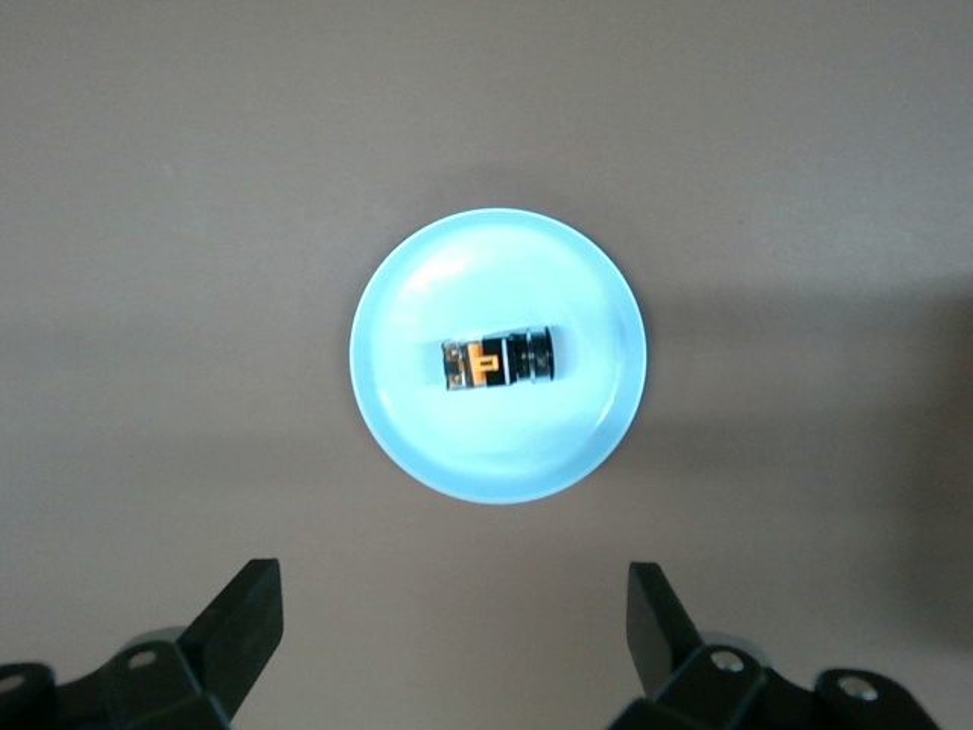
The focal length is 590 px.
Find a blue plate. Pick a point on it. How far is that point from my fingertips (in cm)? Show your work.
Where the fingertips would meet: pixel (454, 594), depth ≈ 16.4 cm
Blue plate: pixel (494, 269), depth ≈ 37.3 cm
Ahead = object depth - fingertip depth = 37.3 - 16.4 = 20.9 cm
Right of the fingertips ≈ 1.2 cm
Down from the fingertips ≈ -12.6 cm
Distance = √(ahead² + right² + down²) = √(20.9² + 1.2² + (-12.6)²) = 24.4 cm
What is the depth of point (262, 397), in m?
0.402
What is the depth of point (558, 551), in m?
0.405
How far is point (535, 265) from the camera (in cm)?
37.0
